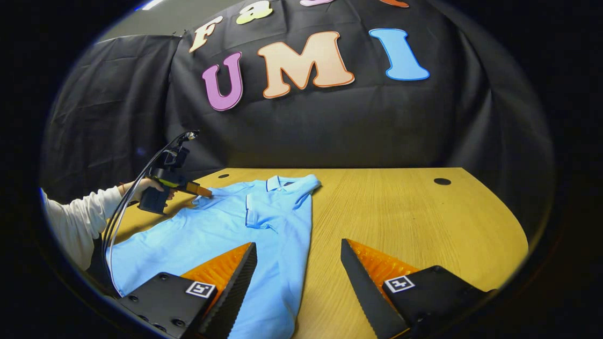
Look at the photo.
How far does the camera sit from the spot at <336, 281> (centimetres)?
I'd say 16.3 centimetres.
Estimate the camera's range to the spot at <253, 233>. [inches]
Somewhere near 11.3 inches.
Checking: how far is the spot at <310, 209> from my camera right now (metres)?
It's about 0.341 metres away.
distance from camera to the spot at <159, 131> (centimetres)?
Roughly 77.2 centimetres.
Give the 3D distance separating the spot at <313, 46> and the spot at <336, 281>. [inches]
It comes to 30.8 inches.
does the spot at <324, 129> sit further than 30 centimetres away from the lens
yes
